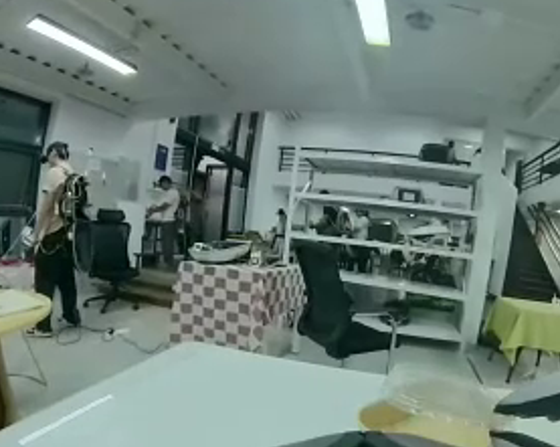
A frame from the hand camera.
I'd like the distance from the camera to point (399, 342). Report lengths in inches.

111.6 inches

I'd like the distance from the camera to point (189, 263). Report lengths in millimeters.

2053 millimeters

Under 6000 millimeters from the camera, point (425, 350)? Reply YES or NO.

YES

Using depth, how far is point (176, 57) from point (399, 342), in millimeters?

4085 millimeters

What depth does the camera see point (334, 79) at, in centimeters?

368.3 centimeters

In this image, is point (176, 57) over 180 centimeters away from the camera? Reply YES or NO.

YES

